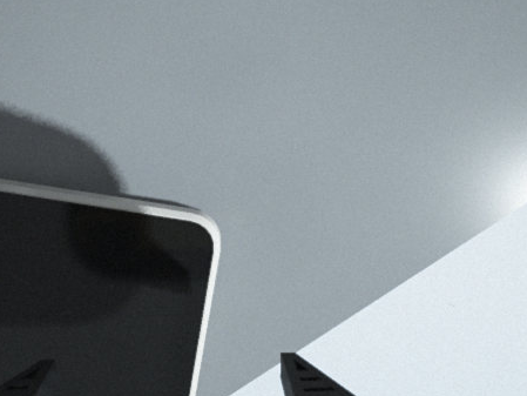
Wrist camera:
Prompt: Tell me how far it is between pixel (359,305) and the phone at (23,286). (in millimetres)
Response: Somewhere around 111 millimetres.

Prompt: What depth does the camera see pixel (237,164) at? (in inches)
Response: Looks like 5.7 inches.

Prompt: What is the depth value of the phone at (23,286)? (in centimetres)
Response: That's 14.0 centimetres.

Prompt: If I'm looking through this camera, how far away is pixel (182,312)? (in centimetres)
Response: It's about 14.7 centimetres away.

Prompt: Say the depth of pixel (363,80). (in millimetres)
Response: 142 millimetres from the camera.

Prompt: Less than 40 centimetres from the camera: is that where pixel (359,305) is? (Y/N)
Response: Y

